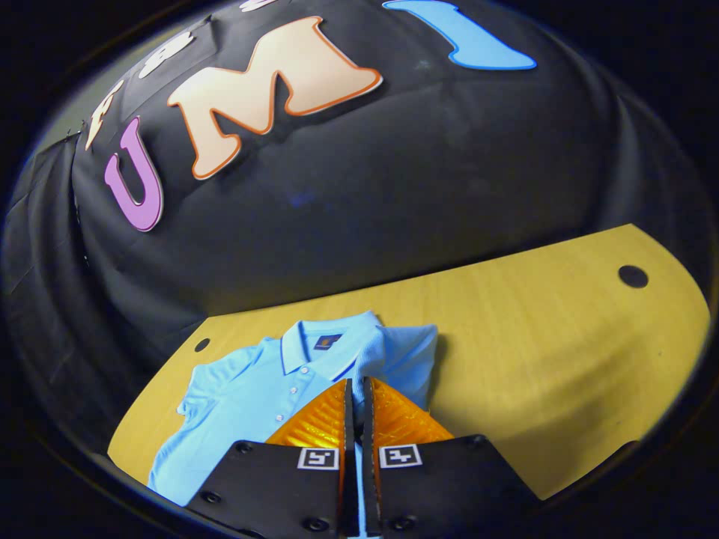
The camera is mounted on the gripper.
What's the z-distance of the spot at pixel (327,177) from the camera?
=> 12.9 inches
What's the z-distance of the spot at pixel (521,130) from the camera?
=> 9.2 inches
What's the z-distance of the spot at pixel (187,385) from the camera?
=> 12.9 inches
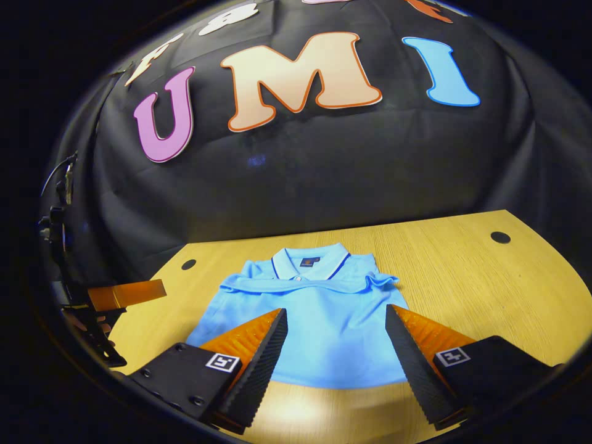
What's the z-distance of the spot at pixel (493,165) from the camera?
=> 12.9 inches
What's the z-distance of the spot at pixel (226,126) from the camera?
=> 16.3 inches
What's the z-distance of the spot at pixel (491,238) from the camera?
=> 10.9 inches
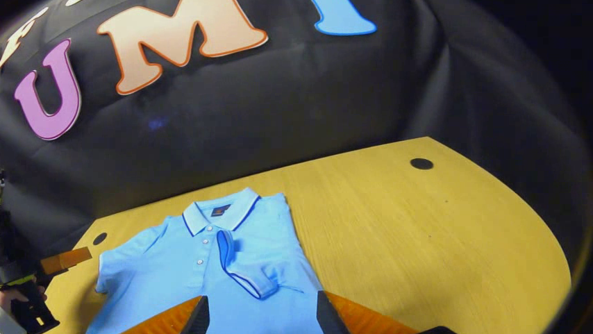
What's the z-distance of the spot at pixel (131,111) from the camera?
=> 15.8 inches
What's the z-distance of the spot at pixel (439,261) from the camera?
=> 8.9 inches
What's the z-distance of the spot at pixel (130,298) from the camera?
=> 8.5 inches
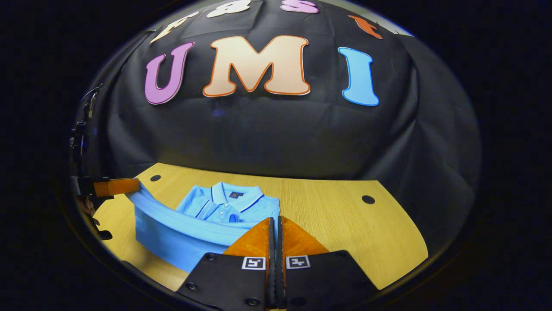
What's the z-distance of the spot at pixel (374,206) from the camera?
=> 13.8 inches
What's the z-distance of the spot at pixel (236,197) from the camera?
=> 15.9 inches
What's the z-distance of the spot at pixel (363,119) from the camera?
=> 16.9 inches
